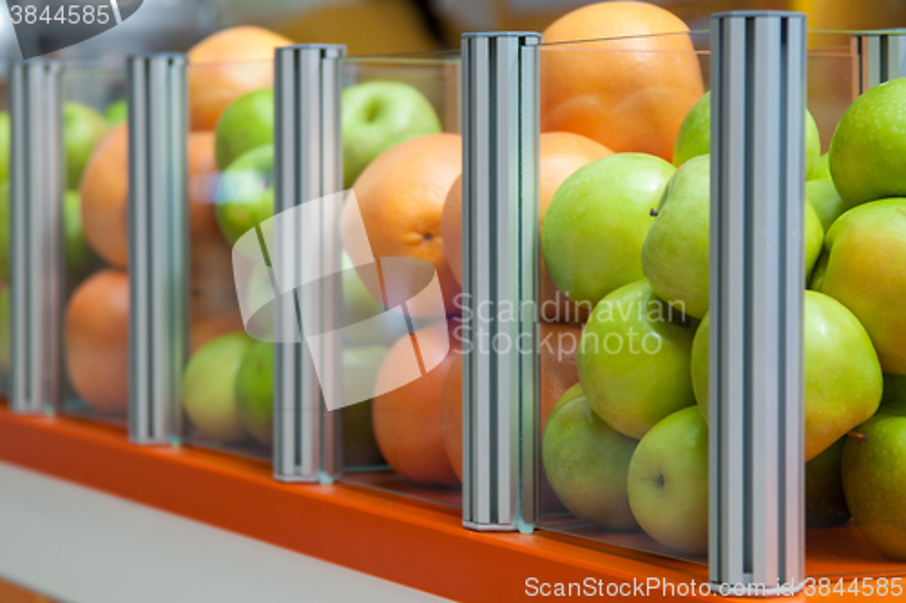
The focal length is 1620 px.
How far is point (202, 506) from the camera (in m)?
1.047
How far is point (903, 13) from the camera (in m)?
1.253
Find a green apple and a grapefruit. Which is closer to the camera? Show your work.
Green apple: pixel (823, 372), depth ≈ 75.6 cm
Grapefruit: pixel (551, 180), depth ≈ 86.6 cm
Compare the depths: 75.6 < 86.6
Closer to the camera: green apple
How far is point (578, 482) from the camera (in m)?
0.832
